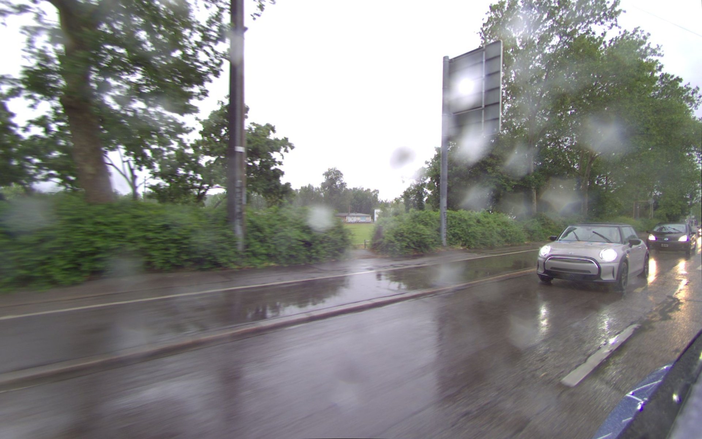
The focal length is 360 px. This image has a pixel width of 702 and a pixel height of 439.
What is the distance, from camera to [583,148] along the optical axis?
114 ft

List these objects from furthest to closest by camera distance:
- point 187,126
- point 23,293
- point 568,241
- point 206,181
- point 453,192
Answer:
point 453,192
point 206,181
point 187,126
point 568,241
point 23,293

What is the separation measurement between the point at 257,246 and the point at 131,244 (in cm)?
296

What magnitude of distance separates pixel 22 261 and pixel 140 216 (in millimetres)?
2074

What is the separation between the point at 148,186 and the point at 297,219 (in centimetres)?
826

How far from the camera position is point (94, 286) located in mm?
6443

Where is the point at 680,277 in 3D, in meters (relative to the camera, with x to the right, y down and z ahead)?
(8.55, 1.53, 9.29)

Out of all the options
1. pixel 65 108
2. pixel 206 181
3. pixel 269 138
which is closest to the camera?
pixel 65 108

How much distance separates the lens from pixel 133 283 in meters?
6.86

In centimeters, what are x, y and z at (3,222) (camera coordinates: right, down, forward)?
(-592, 12, 627)

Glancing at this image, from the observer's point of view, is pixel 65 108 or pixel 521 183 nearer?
pixel 65 108

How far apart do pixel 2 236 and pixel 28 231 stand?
13.9 inches

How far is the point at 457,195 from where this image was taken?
27.2 metres

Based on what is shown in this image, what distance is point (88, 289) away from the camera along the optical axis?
633cm

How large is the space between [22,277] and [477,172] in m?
23.1

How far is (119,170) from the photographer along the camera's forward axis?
1557 centimetres

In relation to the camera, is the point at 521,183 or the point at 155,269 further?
the point at 521,183

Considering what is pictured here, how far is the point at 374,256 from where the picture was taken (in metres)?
12.0

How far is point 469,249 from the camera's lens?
15054 millimetres

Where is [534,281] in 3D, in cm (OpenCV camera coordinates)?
(438, 148, 844)

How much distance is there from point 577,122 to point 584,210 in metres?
8.59

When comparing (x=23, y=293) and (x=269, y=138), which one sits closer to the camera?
(x=23, y=293)

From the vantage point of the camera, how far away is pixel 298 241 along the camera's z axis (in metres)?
9.89
